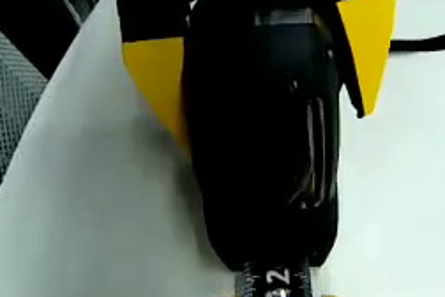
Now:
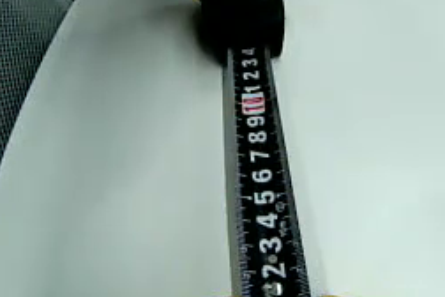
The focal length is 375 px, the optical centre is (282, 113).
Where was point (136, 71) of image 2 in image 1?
[107, 246]
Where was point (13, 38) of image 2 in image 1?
out of view
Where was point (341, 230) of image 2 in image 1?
out of view
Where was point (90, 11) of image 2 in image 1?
[58, 111]
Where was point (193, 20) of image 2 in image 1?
[188, 161]
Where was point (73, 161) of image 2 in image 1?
out of view
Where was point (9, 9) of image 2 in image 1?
out of view
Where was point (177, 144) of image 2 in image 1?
out of view
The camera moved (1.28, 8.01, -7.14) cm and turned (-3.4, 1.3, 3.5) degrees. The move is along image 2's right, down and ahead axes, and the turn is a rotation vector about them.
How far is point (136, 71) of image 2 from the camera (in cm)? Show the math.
Match in image 1: (107, 246)
Lens distortion: too large to triangulate
Estimated depth ≈ 21.8 cm
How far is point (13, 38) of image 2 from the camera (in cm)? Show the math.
Match in image 1: out of view, so can't triangulate
Estimated depth ≈ 25.0 cm
